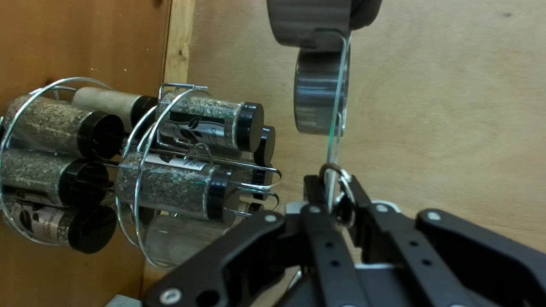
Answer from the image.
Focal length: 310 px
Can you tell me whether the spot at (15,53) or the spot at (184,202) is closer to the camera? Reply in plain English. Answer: Looking at the spot at (15,53) and the spot at (184,202), the camera sits closer to the spot at (184,202).
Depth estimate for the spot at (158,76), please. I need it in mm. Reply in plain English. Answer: The distance between the lens and the spot at (158,76) is 505mm.
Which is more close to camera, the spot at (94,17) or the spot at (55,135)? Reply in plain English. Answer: For the spot at (94,17) versus the spot at (55,135), closer to the camera is the spot at (55,135).
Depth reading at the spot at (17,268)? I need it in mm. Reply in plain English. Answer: In this image, the depth of the spot at (17,268) is roughly 324mm.
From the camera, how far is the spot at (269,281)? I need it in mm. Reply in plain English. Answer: The spot at (269,281) sits 117mm from the camera.
